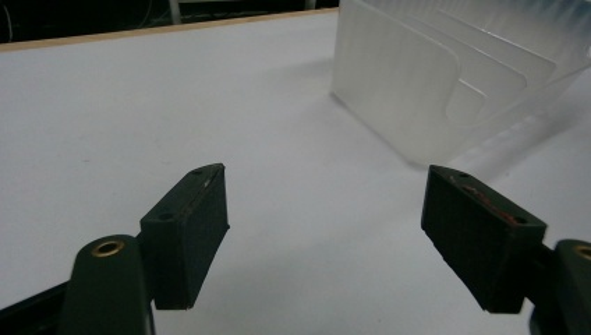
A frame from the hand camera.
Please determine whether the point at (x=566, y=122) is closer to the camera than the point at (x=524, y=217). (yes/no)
No
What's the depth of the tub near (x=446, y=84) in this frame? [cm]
18.4 cm
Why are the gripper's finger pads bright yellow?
The gripper's finger pads are actually black, not yellow.
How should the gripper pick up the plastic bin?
Pinch one thin wall gently.
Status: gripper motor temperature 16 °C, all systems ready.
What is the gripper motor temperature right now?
The gripper motor temperature is 16 °C.
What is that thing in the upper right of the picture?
It's a translucent, whitish plastic bin with an open top.
